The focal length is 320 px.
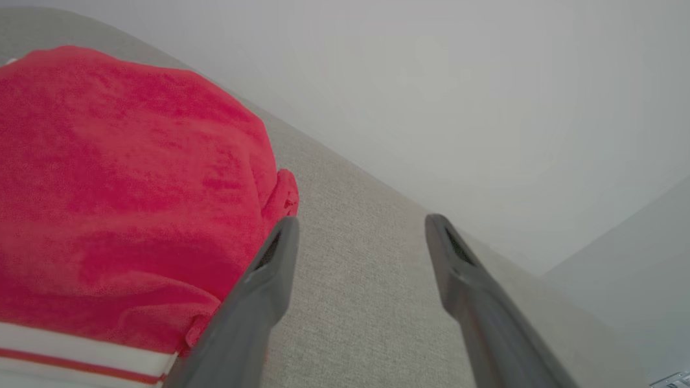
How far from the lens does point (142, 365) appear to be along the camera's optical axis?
6.72 inches

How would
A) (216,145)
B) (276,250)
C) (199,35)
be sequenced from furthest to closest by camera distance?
(199,35) > (216,145) > (276,250)

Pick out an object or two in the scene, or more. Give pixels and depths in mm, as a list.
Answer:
- garment (99, 192): 174 mm

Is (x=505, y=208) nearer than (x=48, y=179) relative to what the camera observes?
No

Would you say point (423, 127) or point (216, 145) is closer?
point (216, 145)

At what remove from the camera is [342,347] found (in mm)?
228

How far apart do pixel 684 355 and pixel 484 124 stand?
142.7 centimetres

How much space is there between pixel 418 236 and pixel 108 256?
11.32 inches

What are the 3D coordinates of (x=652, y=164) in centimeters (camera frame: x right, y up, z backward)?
(61.1, 5.6, -58.0)

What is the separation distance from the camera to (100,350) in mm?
166

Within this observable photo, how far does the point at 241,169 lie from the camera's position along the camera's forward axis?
0.722 ft

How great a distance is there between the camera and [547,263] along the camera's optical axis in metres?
0.762

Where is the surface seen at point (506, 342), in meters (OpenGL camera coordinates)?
(0.032, -0.029, -0.062)

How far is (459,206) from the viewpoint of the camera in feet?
2.129

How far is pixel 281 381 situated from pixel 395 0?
453mm

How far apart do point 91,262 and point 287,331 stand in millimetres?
117

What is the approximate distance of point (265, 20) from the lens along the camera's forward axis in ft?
1.453

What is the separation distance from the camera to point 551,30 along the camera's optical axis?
438 mm
